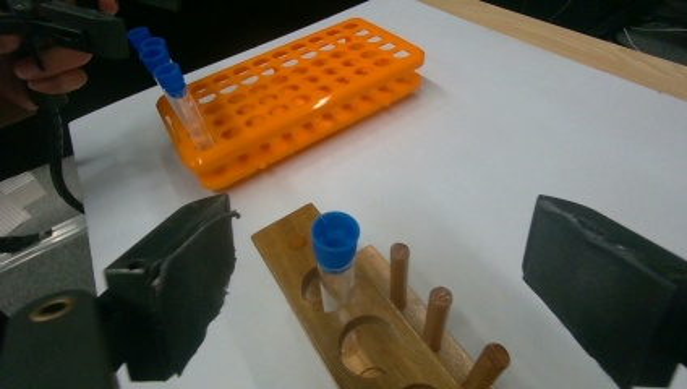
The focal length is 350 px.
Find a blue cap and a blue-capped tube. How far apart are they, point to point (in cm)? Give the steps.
Blue cap: at (334, 230), depth ≈ 11.9 cm
Blue-capped tube: at (167, 75), depth ≈ 22.8 cm
Gap across the image ≈ 14.3 cm
Depth gap = 22.8 − 11.9 = 10.9 cm
Total distance = √(gap across the image² + depth gap²) = √(14.3² + 10.9²) = 18.0 cm
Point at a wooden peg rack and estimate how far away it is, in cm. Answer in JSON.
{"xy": [375, 352], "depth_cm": 13.6}
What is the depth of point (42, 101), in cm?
26.4
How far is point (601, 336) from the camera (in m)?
0.07
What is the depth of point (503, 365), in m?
0.13
